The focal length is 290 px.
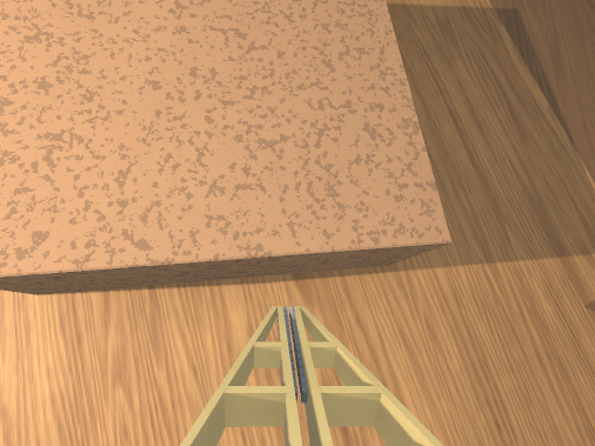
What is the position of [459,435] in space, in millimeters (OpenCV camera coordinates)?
(90, 121, 171)

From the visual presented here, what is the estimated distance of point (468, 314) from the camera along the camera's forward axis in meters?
0.197

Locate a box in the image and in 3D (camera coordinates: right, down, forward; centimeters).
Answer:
[188, 126], at (-5.1, -4.4, 13.3)

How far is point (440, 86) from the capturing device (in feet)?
0.843

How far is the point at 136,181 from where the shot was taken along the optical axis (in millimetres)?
119

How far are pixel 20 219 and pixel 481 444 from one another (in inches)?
10.07

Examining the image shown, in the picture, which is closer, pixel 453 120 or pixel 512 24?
pixel 453 120

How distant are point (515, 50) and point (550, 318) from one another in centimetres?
22.8

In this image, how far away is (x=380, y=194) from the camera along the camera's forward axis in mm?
143

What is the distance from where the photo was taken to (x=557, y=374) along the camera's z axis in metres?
0.197

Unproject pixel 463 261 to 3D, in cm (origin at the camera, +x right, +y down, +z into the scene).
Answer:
(10.9, 2.7, 20.9)

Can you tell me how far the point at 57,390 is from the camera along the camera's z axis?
0.437 ft

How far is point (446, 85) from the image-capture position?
0.259 metres

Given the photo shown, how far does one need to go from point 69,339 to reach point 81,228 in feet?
0.254

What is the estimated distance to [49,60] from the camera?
0.128 m

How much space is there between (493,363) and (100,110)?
256 millimetres

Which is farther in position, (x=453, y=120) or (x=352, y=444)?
(x=453, y=120)
